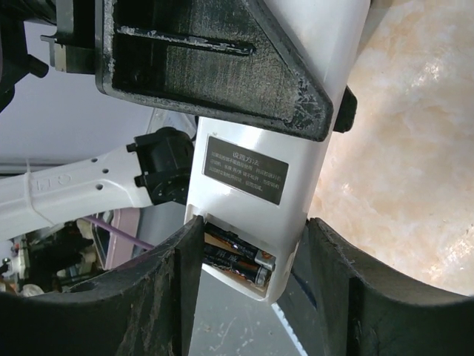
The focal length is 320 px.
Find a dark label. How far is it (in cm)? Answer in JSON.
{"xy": [246, 169], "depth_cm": 12.3}
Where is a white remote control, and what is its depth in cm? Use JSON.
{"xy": [236, 211], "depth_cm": 13.1}
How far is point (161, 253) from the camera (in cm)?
9.9
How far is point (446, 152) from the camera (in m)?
0.272
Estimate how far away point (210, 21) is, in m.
0.106
